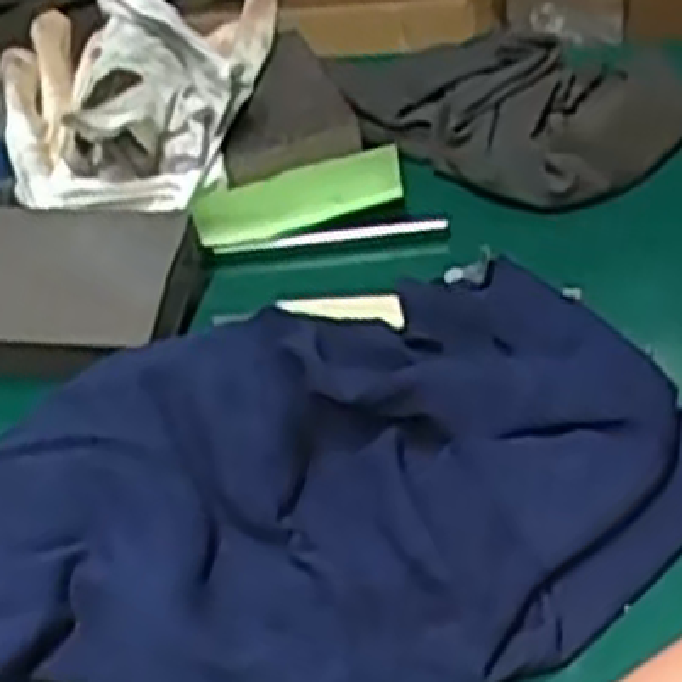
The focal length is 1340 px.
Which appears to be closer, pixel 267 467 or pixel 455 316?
pixel 267 467

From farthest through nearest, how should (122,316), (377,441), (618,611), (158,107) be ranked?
(158,107)
(122,316)
(377,441)
(618,611)

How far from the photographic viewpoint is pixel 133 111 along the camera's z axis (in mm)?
576

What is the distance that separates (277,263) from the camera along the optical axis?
59.2cm

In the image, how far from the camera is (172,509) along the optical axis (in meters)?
0.451

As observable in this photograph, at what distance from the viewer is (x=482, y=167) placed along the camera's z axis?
1.955 feet

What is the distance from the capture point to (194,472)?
18.09 inches

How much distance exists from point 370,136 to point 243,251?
0.089 meters

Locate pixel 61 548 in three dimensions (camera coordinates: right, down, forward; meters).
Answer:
(-0.092, 0.069, 0.442)

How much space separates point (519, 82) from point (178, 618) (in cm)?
32.3

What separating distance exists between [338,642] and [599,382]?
0.129 m

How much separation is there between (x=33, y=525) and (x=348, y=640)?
116mm

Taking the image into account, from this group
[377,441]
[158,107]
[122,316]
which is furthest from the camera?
[158,107]

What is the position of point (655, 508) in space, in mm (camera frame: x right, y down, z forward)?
(105, 56, 441)

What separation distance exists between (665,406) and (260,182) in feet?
0.725

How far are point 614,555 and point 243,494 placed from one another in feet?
0.412

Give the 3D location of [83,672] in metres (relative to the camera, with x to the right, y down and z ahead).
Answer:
(-0.080, 0.103, 0.411)

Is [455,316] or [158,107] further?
[158,107]

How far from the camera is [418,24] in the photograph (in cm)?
108.3

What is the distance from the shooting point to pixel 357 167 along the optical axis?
23.49 inches

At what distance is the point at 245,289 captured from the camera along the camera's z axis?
1.928ft

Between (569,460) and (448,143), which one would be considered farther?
(448,143)

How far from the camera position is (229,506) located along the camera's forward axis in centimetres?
45.3
